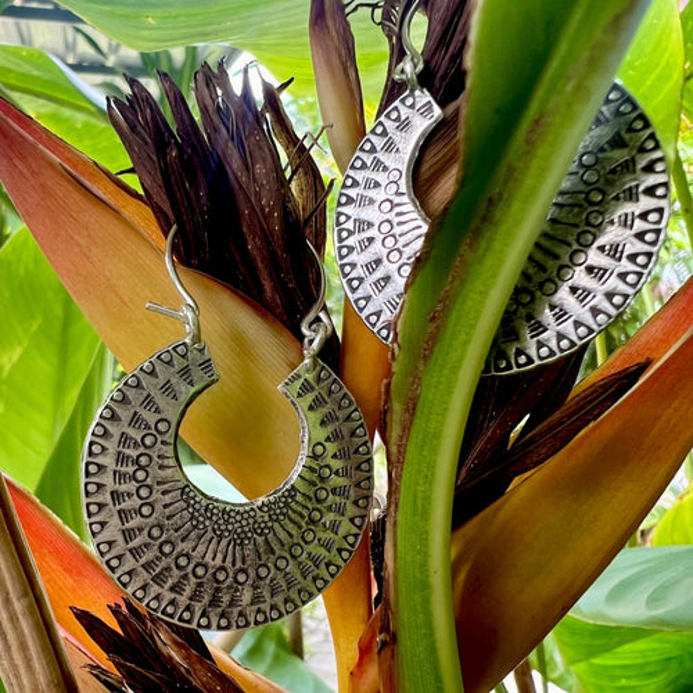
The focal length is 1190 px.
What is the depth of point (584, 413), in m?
0.15
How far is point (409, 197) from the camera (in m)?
0.15
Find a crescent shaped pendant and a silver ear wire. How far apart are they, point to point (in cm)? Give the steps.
Crescent shaped pendant: at (563, 252), depth ~ 14.6 cm
Silver ear wire: at (313, 315), depth ~ 15.9 cm
Gap across the image ~ 3.2 cm
Depth gap = 15.9 - 14.6 = 1.3 cm
Total distance = sqrt(gap across the image**2 + depth gap**2) = sqrt(3.2**2 + 1.3**2) = 3.5 cm
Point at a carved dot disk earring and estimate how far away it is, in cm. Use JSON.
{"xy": [207, 530], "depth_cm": 14.7}
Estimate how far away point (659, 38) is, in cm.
19.5
